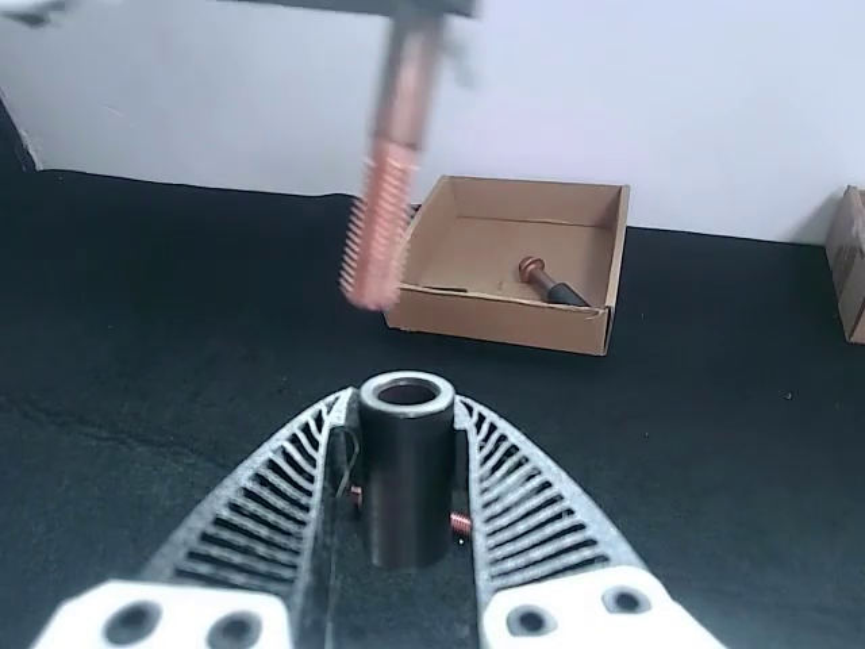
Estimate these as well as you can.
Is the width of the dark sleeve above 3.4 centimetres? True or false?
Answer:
false
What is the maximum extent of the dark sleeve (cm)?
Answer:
It measures roughly 4.2 centimetres.
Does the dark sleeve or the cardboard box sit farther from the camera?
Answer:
The cardboard box is further.
